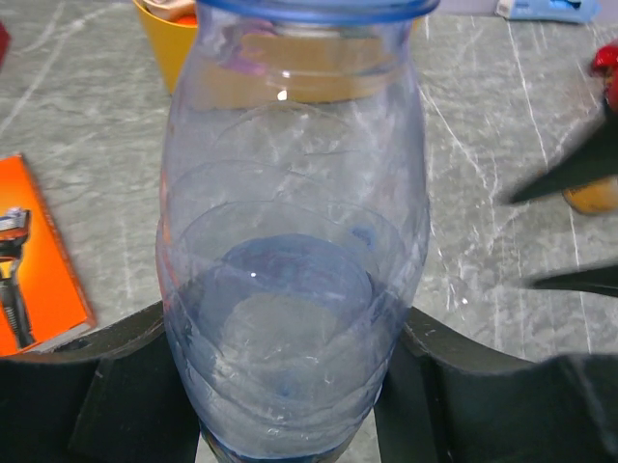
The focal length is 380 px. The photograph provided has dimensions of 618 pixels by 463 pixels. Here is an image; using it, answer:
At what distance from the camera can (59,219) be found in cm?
35.3

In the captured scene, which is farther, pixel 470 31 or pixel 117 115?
pixel 470 31

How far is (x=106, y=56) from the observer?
0.444 metres

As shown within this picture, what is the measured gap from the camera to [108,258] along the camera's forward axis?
0.346m

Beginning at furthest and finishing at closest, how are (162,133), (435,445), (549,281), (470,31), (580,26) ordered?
(580,26), (470,31), (162,133), (549,281), (435,445)

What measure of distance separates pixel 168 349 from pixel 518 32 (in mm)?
731

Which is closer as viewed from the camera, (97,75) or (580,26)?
(97,75)

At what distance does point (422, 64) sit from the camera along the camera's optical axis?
53.4 centimetres

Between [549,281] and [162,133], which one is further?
[162,133]

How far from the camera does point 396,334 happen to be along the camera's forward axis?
99 millimetres

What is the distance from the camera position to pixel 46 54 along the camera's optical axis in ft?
1.414

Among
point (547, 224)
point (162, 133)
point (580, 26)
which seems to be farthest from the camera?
point (580, 26)

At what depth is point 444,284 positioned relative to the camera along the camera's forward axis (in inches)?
15.47

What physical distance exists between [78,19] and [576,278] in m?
0.576

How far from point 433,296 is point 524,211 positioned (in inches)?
6.89

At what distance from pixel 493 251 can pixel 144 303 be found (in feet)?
1.202

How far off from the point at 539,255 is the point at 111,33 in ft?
1.889

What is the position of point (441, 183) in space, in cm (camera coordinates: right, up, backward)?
(15.9, 6.0, -44.8)

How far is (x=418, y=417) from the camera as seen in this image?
3.06 inches

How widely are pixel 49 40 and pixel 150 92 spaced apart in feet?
0.456

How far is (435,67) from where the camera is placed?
53.7 centimetres

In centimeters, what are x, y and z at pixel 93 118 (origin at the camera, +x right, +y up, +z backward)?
(-23.2, 12.6, -40.6)

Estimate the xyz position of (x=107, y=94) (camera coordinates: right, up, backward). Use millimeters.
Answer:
(-226, 158, -422)
